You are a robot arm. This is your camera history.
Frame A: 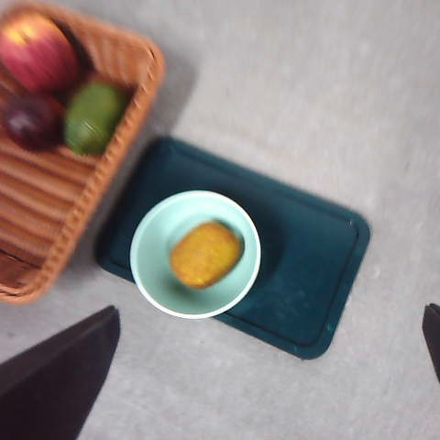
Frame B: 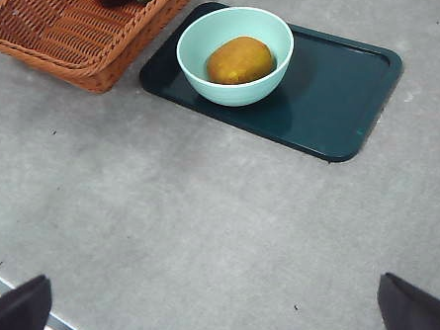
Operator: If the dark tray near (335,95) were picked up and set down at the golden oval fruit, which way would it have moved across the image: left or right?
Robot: left
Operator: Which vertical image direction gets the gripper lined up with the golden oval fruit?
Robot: up
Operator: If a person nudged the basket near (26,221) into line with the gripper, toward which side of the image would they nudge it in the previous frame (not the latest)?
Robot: right
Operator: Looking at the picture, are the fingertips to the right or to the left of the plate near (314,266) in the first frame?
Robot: left
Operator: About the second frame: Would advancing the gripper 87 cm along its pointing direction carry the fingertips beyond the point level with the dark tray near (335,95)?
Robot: yes
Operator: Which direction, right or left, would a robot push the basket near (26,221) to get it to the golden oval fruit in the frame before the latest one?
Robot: right
